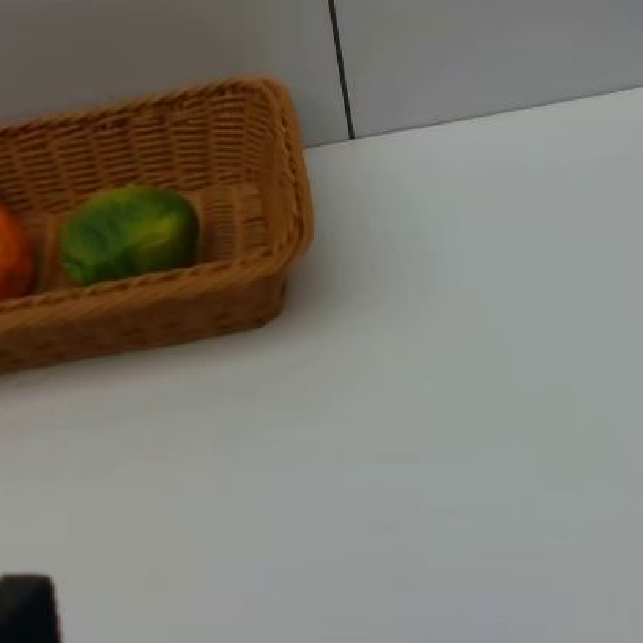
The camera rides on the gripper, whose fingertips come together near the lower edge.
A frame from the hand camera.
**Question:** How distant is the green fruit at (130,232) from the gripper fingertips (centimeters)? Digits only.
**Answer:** 44.5

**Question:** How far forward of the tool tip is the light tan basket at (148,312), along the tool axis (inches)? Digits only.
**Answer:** 15.5

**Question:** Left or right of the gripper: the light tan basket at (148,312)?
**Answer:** left

